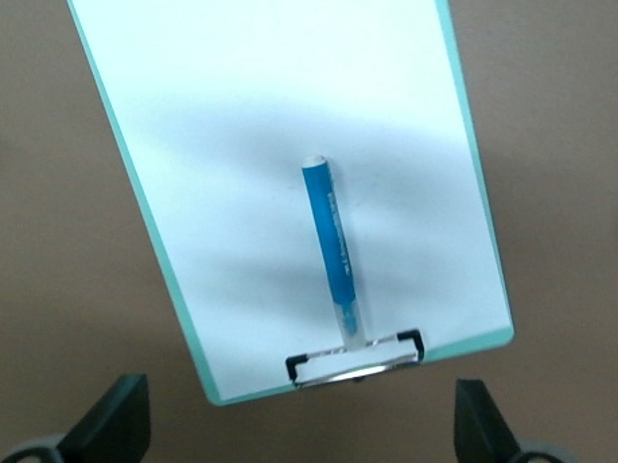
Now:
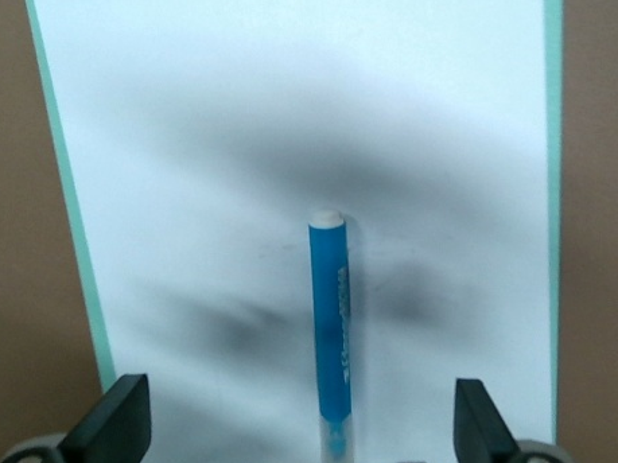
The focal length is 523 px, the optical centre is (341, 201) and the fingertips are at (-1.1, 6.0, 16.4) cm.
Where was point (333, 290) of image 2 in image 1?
[326, 208]
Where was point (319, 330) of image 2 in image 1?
[323, 241]
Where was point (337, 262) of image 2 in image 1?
[325, 189]
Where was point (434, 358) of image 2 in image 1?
[408, 248]
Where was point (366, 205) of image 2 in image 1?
[339, 147]
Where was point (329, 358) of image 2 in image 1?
[333, 260]
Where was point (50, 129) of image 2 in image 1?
[122, 160]
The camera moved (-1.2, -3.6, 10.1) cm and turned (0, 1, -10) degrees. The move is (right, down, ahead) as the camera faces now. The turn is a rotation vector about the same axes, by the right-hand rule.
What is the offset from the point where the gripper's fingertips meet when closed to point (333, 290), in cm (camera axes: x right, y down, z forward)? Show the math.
Same point in image 1: (326, 208)
Lens distortion: small
Corrected for the turn = (326, 208) rotated by (0, -1, 10) degrees = (316, 204)
Disparity in y = 204 − 290 = -86 px
Pixels from centre = 204 − 201 = 3 px
Depth = (focal length × move down − pixels from centre × move ahead) ÷ disparity = (523 × (-3.6) − 3 × 10.1) ÷ (-86) = (-1882.8 − 30.3) ÷ (-86) = -1913.1 ÷ (-86) = 22.2 cm
Right of the camera = (x − centre x) × depth ÷ focal length = (333 − 341) × 22.2 ÷ 523 = -0.3 cm
Down from the camera = (y − centre y) × depth ÷ focal length = (290 − 201) × 22.2 ÷ 523 = 3.8 cm
From the fingertips = (right, down, depth) − fingertips = (-0.3, 3.8, 22.2) − (-1.1, 6.0, 16.4) = (0.8, -2.2, 5.8) cm
Between the fingers? no
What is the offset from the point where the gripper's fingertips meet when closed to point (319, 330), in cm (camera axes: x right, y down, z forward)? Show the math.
Same point in image 1: (323, 241)
Lens distortion: small
Corrected for the turn = (323, 241) rotated by (0, -1, 10) degrees = (307, 237)
Disparity in y = 237 − 330 = -93 px
Pixels from centre = 237 − 201 = 36 px
Depth = (focal length × move down − pixels from centre × move ahead) ÷ disparity = (523 × (-3.6) − 36 × 10.1) ÷ (-93) = (-1882.8 − 363.6) ÷ (-93) = -2246.4 ÷ (-93) = 24.2 cm
Right of the camera = (x − centre x) × depth ÷ focal length = (319 − 341) × 24.2 ÷ 523 = -1.0 cm
Down from the camera = (y − centre y) × depth ÷ focal length = (330 − 201) × 24.2 ÷ 523 = 6.0 cm
From the fingertips = (right, down, depth) − fingertips = (-1.0, 6.0, 24.2) − (-1.1, 6.0, 16.4) = (0.1, 0.0, 7.8) cm
Between the fingers? no
